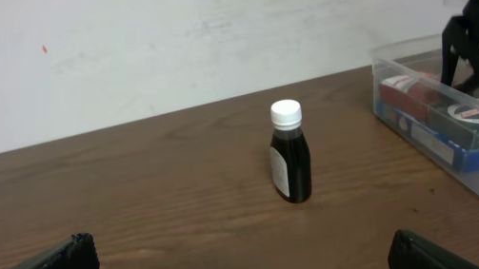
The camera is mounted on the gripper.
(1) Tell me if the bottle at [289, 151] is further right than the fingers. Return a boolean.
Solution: true
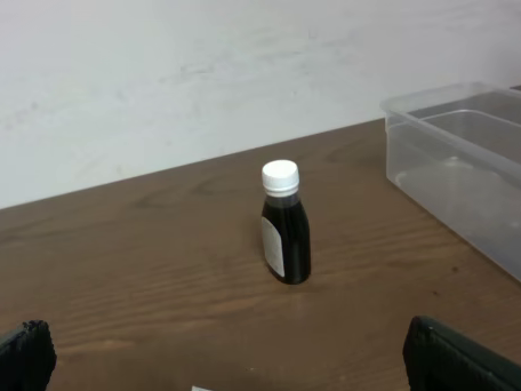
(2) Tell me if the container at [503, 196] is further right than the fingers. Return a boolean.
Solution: true
